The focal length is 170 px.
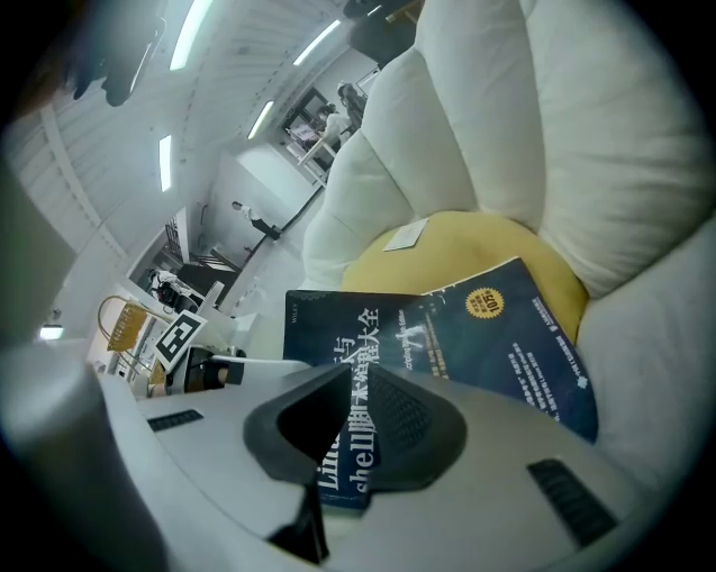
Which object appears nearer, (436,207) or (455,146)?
(455,146)

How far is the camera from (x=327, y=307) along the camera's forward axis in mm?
154

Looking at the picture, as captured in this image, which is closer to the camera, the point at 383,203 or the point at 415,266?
the point at 415,266

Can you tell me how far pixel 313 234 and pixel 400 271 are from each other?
0.276 m

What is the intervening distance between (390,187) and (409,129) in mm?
121

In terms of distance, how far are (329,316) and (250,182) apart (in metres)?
5.072

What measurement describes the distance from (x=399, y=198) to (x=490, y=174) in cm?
18.8

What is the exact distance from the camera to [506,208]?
0.573 ft

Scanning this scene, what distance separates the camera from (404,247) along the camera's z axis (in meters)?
0.253

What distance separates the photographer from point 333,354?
0.478ft

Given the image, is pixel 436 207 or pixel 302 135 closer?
pixel 436 207

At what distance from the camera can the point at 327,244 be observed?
0.389 m

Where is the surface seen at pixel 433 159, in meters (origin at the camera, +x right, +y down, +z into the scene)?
(0.129, -0.218, 0.234)

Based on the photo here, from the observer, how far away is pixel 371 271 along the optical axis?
278 mm

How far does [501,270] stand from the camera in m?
0.133

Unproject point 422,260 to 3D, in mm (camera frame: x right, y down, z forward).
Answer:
(85, -34, 215)

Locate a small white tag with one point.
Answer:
(408, 235)

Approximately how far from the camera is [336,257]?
384 millimetres
